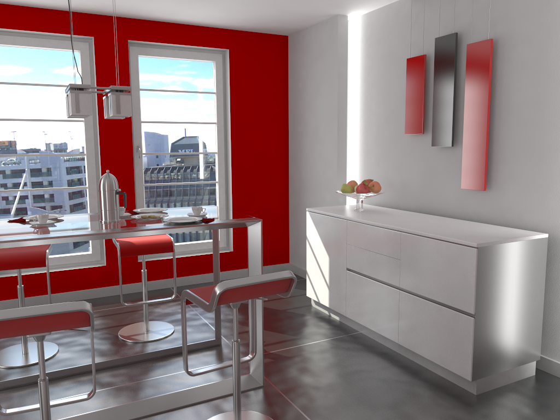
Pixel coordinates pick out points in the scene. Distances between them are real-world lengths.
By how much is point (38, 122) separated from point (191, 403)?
3.00m

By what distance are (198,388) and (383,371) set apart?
3.79 feet

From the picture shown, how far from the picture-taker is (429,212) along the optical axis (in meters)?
3.85

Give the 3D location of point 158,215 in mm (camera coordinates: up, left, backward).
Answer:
(-34, 719, -2878)

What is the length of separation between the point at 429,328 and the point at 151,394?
1701 millimetres

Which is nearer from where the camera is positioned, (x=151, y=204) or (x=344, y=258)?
(x=344, y=258)

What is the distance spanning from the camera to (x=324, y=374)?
9.88ft

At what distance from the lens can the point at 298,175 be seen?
5245mm

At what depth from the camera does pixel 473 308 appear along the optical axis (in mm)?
2669

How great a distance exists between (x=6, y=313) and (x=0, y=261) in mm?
1630

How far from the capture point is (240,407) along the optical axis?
7.73ft

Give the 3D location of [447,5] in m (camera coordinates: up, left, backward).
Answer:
(1.50, -1.22, -3.55)

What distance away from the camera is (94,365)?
2167 millimetres

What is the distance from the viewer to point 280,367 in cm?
312

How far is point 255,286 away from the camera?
211 cm

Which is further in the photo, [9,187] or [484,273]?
[9,187]

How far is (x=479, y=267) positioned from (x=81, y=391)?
2373mm

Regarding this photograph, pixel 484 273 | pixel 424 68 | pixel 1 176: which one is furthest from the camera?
pixel 1 176

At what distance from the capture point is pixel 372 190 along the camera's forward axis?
3.92m

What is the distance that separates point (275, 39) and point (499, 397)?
3.99m

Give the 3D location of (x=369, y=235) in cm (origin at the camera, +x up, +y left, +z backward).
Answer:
(-18, -64, -344)

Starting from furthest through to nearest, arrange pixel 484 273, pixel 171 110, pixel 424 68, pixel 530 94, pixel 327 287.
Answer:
pixel 171 110
pixel 327 287
pixel 424 68
pixel 530 94
pixel 484 273
